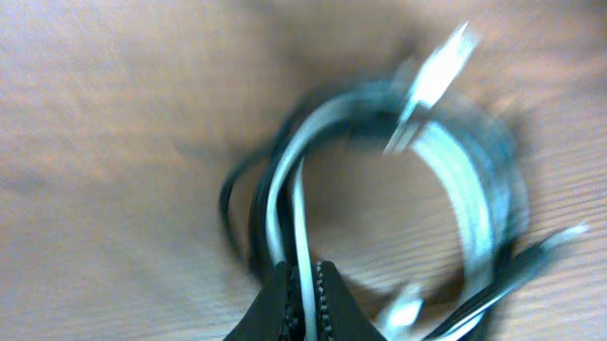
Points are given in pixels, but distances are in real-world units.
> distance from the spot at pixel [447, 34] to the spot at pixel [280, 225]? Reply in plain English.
Straight-line distance, the spot at pixel [447, 34] to the spot at pixel [280, 225]: 14.1 cm.
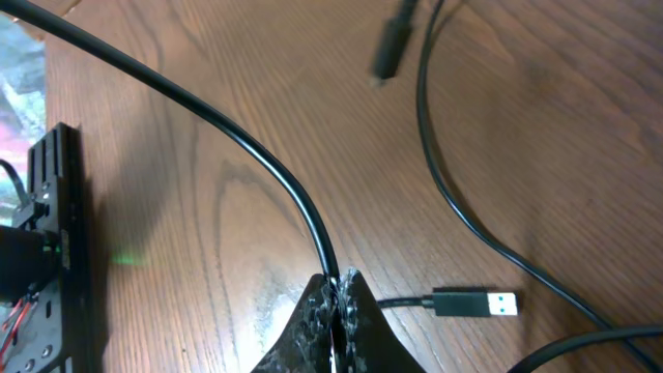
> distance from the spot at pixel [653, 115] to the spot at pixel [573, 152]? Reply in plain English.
Straight-line distance, the spot at pixel [653, 115] to the spot at pixel [573, 152]: 4.1 cm.
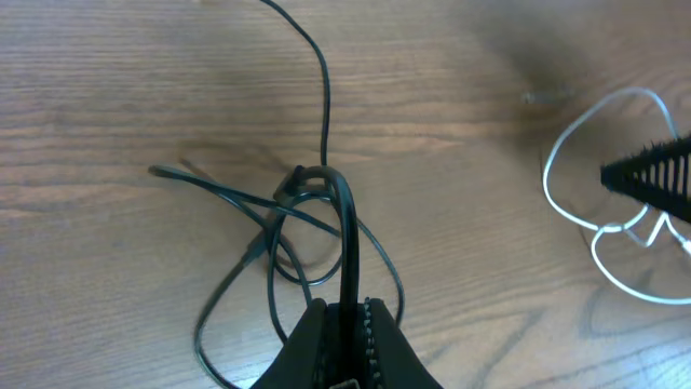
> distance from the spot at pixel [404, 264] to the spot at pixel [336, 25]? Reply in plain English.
Straight-line distance, the spot at pixel [404, 264] to the spot at pixel [336, 25]: 25.0 cm.
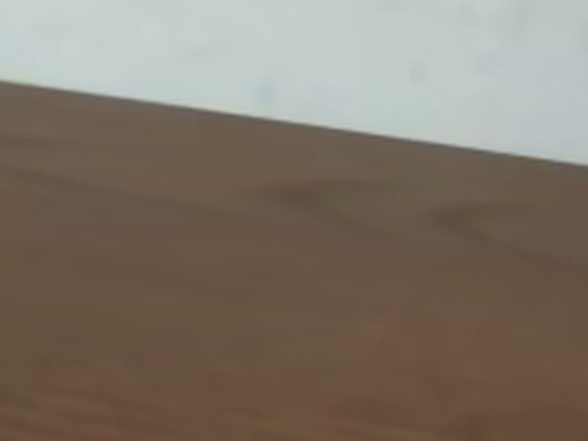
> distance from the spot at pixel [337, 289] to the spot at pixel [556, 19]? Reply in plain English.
Straight-line distance, the spot at pixel [337, 289] to the spot at pixel [556, 19]: 23.3 cm.
